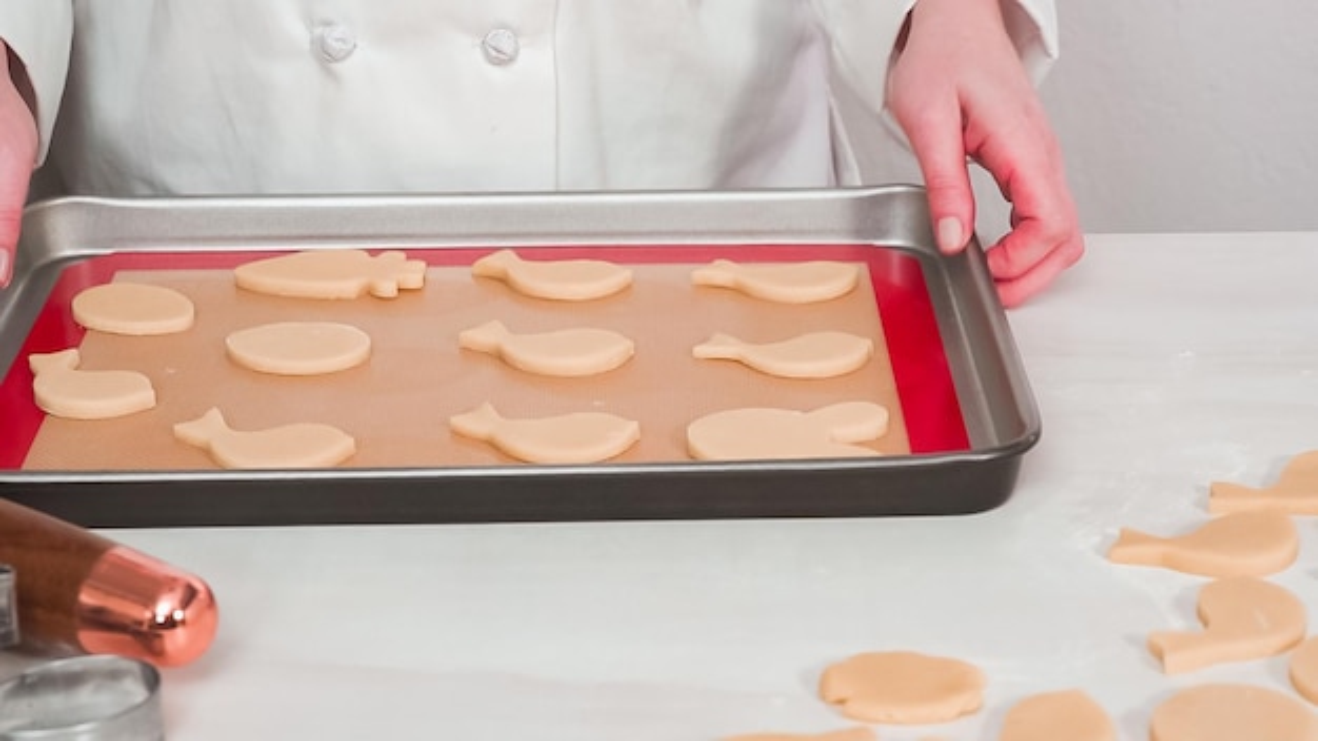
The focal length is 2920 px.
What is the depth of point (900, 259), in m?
1.482
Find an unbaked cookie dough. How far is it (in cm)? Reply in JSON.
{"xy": [1217, 546], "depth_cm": 118.6}
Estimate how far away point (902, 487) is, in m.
1.205
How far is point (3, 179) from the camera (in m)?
1.395
